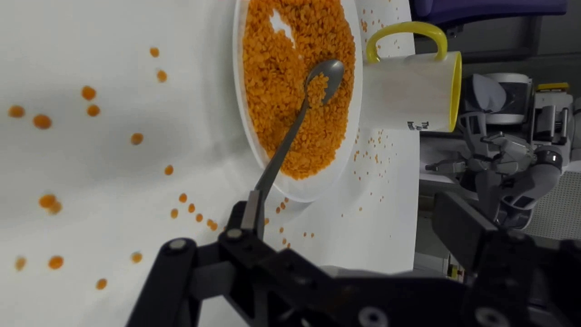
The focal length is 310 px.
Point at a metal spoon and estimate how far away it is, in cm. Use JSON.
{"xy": [329, 67], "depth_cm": 23.9}
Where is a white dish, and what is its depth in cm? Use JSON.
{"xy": [303, 190], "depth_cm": 22.8}
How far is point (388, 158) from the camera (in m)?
0.486
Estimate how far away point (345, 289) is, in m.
0.081
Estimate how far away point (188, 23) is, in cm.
14.5
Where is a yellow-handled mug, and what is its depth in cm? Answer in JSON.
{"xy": [412, 83], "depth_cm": 30.2}
